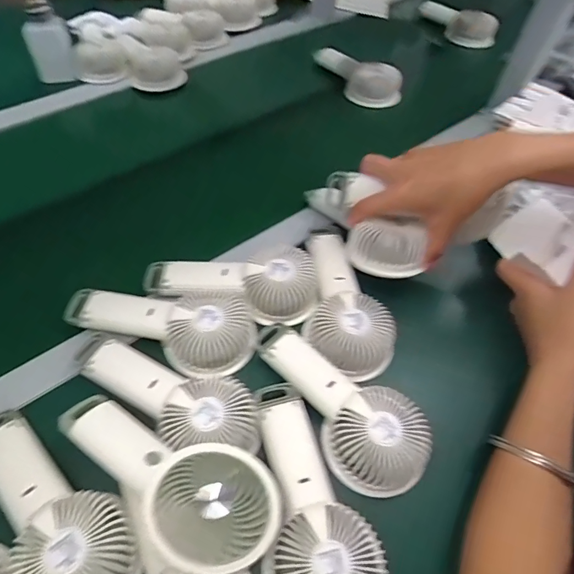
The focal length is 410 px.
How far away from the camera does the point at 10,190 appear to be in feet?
2.251

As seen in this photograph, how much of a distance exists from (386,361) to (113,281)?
0.558 metres

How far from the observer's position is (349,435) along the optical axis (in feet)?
1.109

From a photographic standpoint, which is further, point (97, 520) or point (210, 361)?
point (210, 361)

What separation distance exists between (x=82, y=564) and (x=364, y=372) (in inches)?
10.64

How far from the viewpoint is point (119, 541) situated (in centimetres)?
28.1

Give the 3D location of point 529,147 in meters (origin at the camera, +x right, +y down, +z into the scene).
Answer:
(0.194, -0.111, 0.343)

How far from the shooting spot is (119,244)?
72.7cm

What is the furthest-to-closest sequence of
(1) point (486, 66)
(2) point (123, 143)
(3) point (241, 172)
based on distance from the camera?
(1) point (486, 66) → (2) point (123, 143) → (3) point (241, 172)

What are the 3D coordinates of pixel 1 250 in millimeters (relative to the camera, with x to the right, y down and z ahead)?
(-476, -59, 661)

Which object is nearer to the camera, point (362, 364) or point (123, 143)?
point (362, 364)

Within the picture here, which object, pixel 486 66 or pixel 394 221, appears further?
pixel 486 66

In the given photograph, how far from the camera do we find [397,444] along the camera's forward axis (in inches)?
13.07

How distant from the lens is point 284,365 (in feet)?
1.236

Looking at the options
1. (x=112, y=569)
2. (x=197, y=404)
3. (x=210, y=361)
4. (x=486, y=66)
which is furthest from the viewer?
(x=486, y=66)

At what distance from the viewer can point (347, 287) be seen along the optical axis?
428 millimetres

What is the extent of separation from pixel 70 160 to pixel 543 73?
86.8 cm

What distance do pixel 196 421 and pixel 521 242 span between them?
42.8 cm

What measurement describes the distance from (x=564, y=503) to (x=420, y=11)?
3.059ft

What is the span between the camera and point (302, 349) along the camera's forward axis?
38.8 centimetres

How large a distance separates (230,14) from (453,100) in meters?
0.626

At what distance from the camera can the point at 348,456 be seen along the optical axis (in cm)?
33.4

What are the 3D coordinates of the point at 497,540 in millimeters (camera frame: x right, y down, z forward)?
(147, 177, 290)
